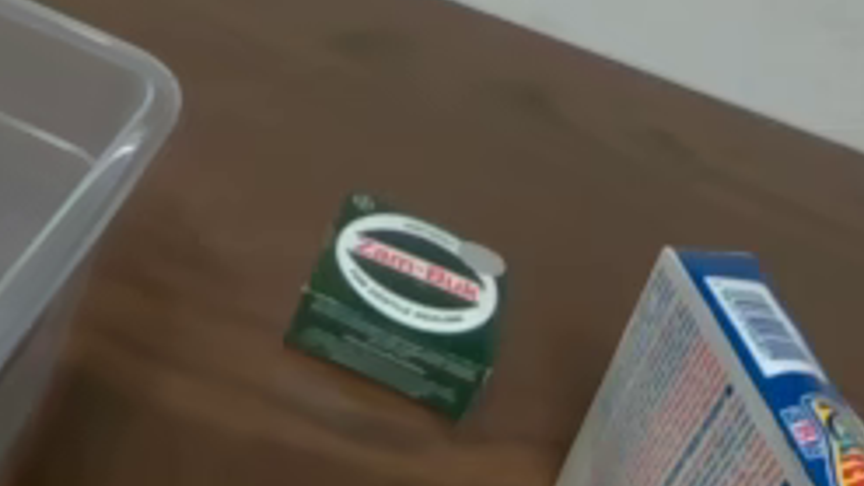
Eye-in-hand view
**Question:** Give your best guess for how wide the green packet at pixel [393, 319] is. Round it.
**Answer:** ~6 centimeters

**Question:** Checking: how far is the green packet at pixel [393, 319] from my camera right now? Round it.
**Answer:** ~35 centimeters

